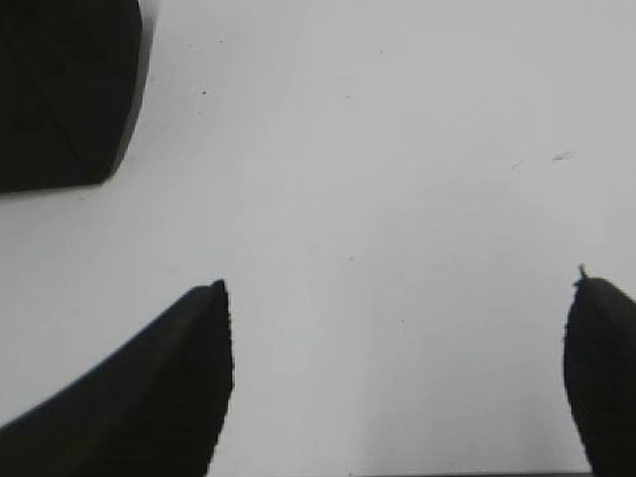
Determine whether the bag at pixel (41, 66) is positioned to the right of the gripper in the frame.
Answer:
no
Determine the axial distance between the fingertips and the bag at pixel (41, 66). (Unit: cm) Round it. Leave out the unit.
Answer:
24
